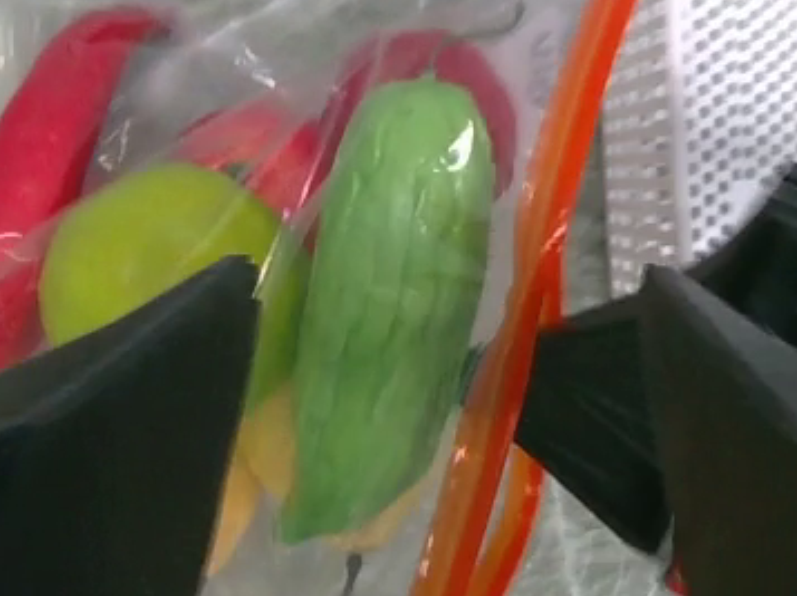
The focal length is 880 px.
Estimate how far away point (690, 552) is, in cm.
11.8
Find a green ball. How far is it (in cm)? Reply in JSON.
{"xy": [152, 228], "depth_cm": 25.0}
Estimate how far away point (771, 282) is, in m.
0.194
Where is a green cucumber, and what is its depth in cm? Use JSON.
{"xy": [405, 226], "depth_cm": 23.5}
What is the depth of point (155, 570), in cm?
10.7
